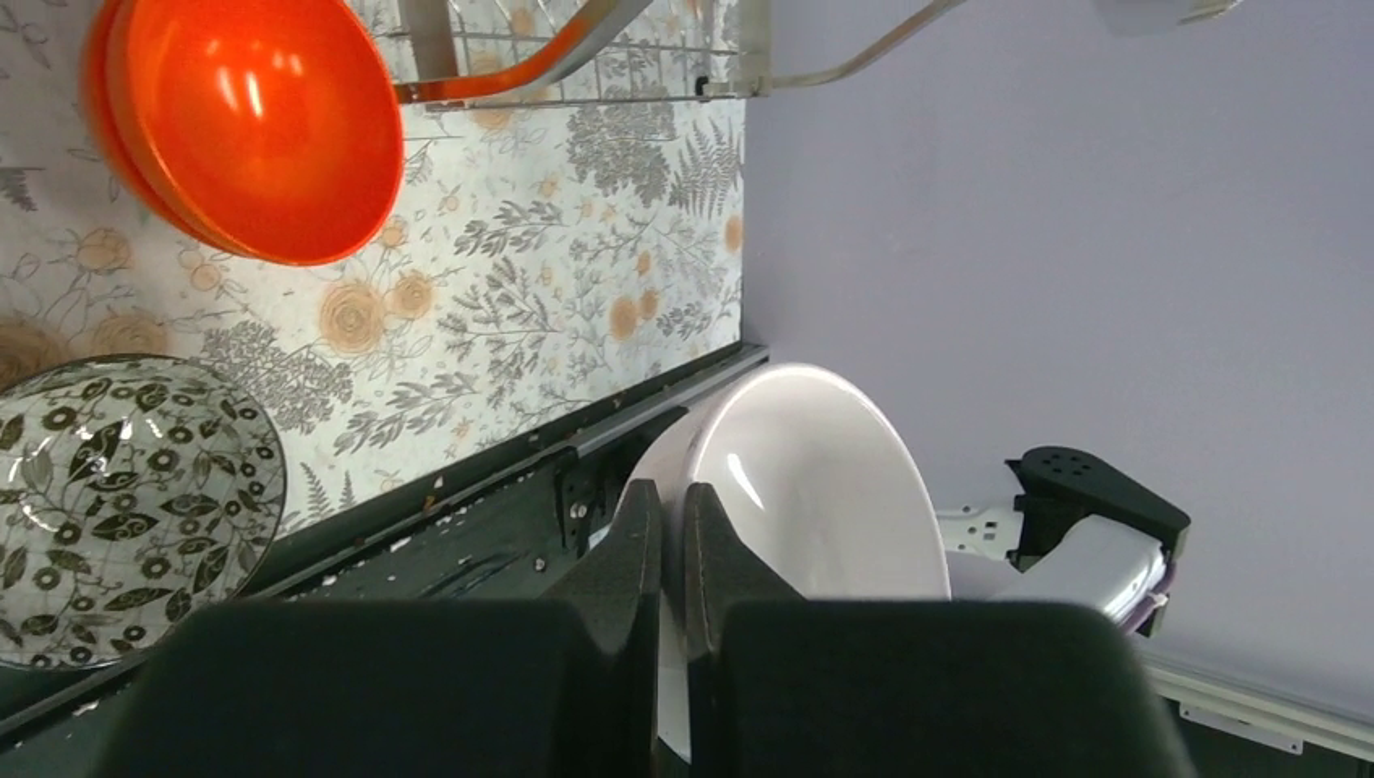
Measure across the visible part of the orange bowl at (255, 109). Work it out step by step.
True size ~ 10.9 cm
Edges: (119, 132), (401, 132)
Size in pixels = 401 - 119 = 282 px
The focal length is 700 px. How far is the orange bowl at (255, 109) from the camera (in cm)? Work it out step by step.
Distance from the camera = focal length * true size / size in pixels = 700 * 10.9 / 282 = 27.1 cm
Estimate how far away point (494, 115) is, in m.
0.45
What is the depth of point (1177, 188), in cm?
63.6
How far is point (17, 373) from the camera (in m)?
0.27
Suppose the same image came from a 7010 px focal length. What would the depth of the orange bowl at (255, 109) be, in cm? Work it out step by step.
Distance from the camera = focal length * true size / size in pixels = 7010 * 10.9 / 282 = 271.0 cm
